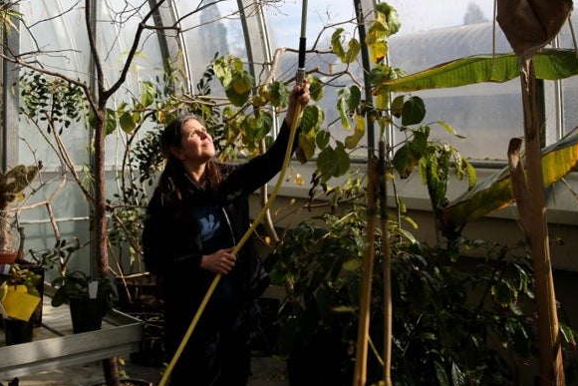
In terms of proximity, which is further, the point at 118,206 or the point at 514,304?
the point at 118,206

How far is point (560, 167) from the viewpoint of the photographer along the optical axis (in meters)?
2.52

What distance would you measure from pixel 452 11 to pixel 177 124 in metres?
2.03

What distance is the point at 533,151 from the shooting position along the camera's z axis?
85.7 inches

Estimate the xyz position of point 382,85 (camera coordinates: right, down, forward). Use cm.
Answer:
(33, -38, 242)

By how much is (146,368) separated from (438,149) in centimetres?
262

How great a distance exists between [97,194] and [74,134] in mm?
3928

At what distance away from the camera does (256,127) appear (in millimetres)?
3400

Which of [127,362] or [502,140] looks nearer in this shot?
[502,140]

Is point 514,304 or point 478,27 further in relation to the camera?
point 478,27

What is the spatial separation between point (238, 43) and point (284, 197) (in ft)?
5.27

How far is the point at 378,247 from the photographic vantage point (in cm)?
299

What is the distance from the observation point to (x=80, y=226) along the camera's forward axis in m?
6.56

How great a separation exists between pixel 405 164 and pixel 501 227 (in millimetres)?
1142

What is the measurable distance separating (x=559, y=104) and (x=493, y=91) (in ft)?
1.23

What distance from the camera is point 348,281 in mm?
2513

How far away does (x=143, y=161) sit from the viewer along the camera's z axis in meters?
5.09

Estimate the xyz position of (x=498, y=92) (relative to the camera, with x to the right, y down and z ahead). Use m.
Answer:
(1.16, -0.56, 3.87)

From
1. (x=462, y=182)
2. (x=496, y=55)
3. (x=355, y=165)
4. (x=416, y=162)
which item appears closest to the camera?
(x=496, y=55)

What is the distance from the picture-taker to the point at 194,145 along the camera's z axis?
260 centimetres

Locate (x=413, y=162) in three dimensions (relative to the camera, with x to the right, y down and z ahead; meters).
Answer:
(0.51, -0.13, 2.86)

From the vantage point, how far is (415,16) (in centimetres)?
414

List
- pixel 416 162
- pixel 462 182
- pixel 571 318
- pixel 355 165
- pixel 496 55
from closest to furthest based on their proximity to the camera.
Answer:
pixel 496 55, pixel 416 162, pixel 571 318, pixel 462 182, pixel 355 165
